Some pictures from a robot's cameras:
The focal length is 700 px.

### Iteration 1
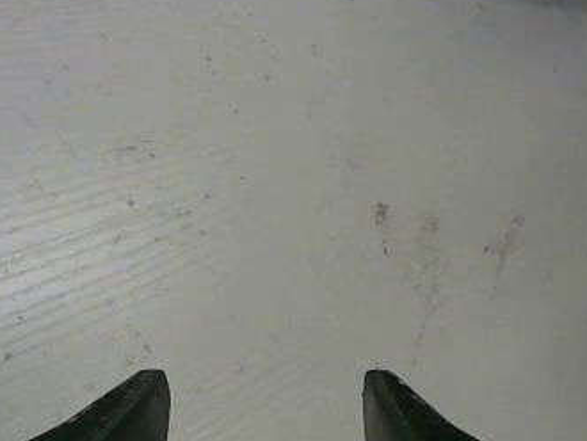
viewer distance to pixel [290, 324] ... 26 cm
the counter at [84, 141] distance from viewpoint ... 24 cm
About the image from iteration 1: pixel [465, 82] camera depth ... 38 cm

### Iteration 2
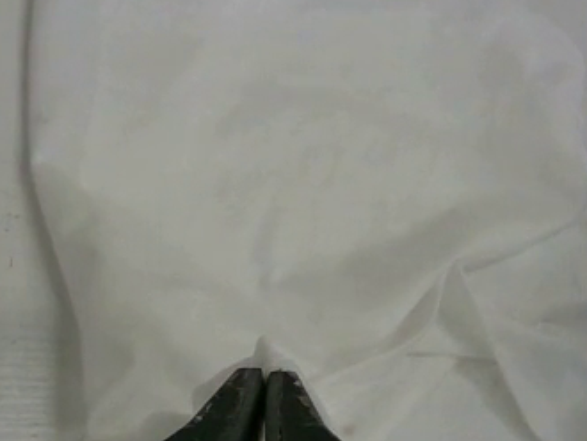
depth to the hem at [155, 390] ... 23 cm
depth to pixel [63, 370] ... 21 cm

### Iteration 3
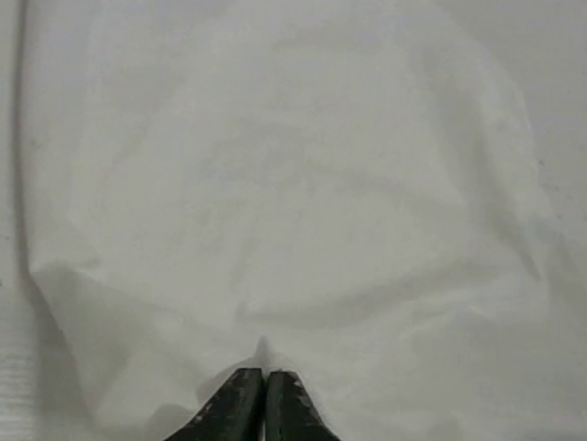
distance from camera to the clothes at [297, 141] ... 34 cm
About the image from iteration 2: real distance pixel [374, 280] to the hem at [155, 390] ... 11 cm
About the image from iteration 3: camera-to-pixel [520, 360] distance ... 36 cm
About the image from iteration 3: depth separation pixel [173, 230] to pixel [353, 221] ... 6 cm
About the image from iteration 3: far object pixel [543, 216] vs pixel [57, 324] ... pixel [543, 216]
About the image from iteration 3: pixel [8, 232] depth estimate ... 23 cm
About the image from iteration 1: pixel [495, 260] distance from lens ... 35 cm
